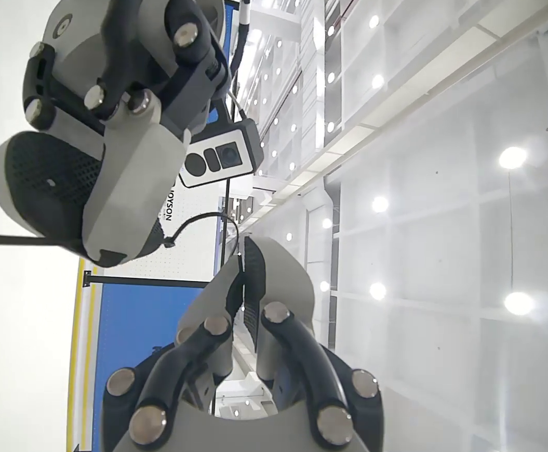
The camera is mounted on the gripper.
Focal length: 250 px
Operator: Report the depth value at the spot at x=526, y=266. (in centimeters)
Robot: Looks like 199.0 centimeters.
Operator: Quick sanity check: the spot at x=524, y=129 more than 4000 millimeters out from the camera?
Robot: No.
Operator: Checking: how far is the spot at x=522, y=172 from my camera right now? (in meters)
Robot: That's 2.058 meters.
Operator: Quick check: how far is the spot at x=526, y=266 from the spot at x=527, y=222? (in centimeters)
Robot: About 34.2 centimeters.
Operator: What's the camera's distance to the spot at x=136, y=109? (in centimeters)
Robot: That's 7.0 centimeters.
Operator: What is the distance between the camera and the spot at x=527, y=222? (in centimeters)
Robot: It's about 200.2 centimeters away.
